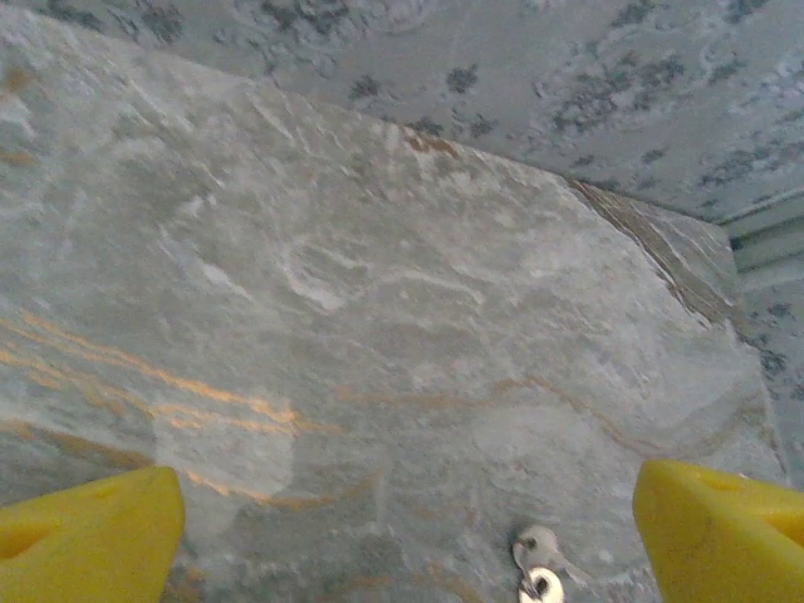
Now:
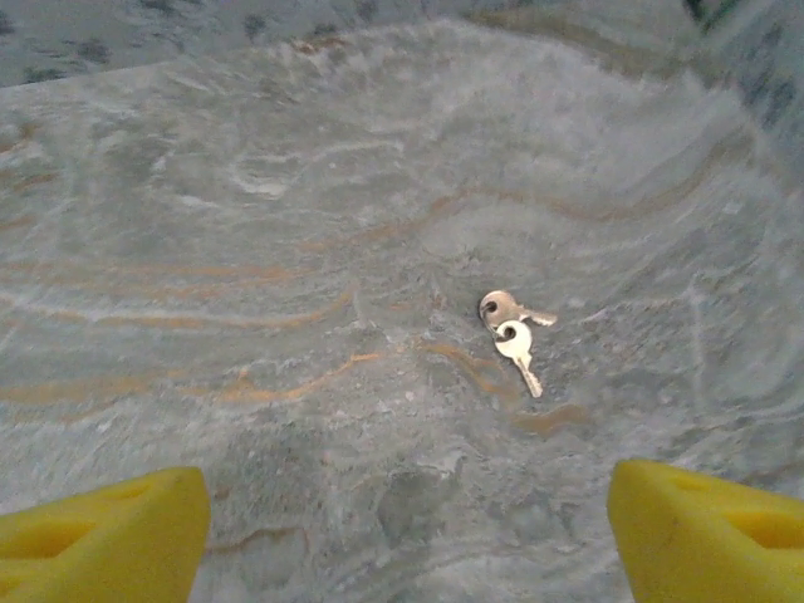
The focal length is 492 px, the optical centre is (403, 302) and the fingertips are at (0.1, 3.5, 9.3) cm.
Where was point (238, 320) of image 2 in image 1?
[216, 480]
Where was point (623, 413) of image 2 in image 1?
out of view
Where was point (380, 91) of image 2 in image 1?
[475, 225]
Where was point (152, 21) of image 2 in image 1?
[258, 28]
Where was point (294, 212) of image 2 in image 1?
[342, 341]
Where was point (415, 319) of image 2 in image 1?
[441, 537]
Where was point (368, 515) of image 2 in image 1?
out of view
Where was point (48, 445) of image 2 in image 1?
out of view
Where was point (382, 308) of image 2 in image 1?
[408, 511]
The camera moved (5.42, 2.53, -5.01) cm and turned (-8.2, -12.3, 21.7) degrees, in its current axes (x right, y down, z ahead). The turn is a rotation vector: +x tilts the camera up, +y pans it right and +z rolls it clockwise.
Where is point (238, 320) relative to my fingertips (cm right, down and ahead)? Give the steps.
Match in image 1: (216, 480)
Lens distortion: small
Corrected for the turn = (216, 480) rotated by (8.2, 12.3, -21.7) degrees = (391, 432)
Parallax in x = 391 - 238 = 153 px
Pixels from centre = 391 - 403 = -12 px
Depth = (focal length * move right - pixels from centre * move ahead) / parallax = (492 * 5.42 - (-12) * (-5.01)) / 153 = (2666.64 - 60.12) / 153 = 2606.52 / 153 = 17.0 cm
Right of the camera = (x - centre x) * depth / focal length = (238 - 403) * 17.0 / 492 = -5.7 cm
Down from the camera = (y - centre y) * depth / focal length = (320 - 302) * 17.0 / 492 = 0.6 cm
Offset = (right, down, depth) - fingertips = (-5.7, 0.6, 17.0) - (0.1, 3.5, 9.3) = (-5.8, -2.9, 7.7) cm
Would closing now pinch that exact spot? no
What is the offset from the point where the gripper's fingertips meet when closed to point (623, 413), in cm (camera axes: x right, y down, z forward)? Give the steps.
Match in image 1: out of view, so can't triangulate
Depth ~ 19.4 cm
Right of the camera = (x - centre x) * depth / focal length = (623 - 403) * 19.4 / 492 = 8.7 cm
Down from the camera = (y - centre y) * depth / focal length = (413 - 302) * 19.4 / 492 = 4.4 cm
Offset = (right, down, depth) - fingertips = (8.7, 4.4, 19.4) - (0.1, 3.5, 9.3) = (8.6, 0.9, 10.1) cm
Would closing now pinch that exact spot? no
